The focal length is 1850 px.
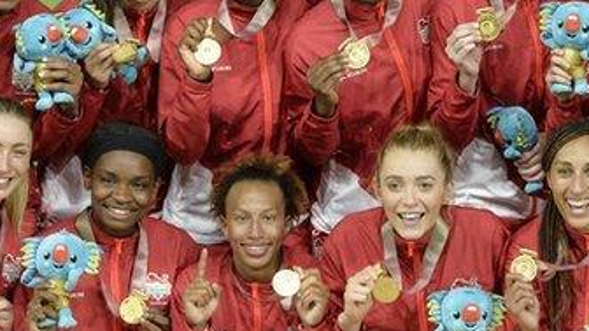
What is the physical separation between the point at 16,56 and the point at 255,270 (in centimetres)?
94

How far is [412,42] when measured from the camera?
18.7ft

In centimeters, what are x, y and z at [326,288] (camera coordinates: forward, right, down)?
(532, 9, 35)

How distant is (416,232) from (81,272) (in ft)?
3.14

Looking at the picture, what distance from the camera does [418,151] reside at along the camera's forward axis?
5.29 meters

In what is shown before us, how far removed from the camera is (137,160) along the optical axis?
550 centimetres

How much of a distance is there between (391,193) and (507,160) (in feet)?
2.07

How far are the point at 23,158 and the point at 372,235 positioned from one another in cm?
104

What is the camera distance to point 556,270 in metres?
5.25

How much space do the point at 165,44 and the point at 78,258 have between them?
0.86m

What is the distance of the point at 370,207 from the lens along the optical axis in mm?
5746

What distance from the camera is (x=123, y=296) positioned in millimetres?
5479

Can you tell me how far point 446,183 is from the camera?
5.37 metres

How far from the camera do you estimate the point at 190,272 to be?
215 inches

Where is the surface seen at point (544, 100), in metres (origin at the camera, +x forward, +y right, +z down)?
(5.70, 0.77, -0.20)

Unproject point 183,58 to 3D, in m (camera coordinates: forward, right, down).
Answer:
(5.48, -0.33, -0.32)

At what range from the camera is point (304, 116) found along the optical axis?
560cm

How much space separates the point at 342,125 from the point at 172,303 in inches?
31.3
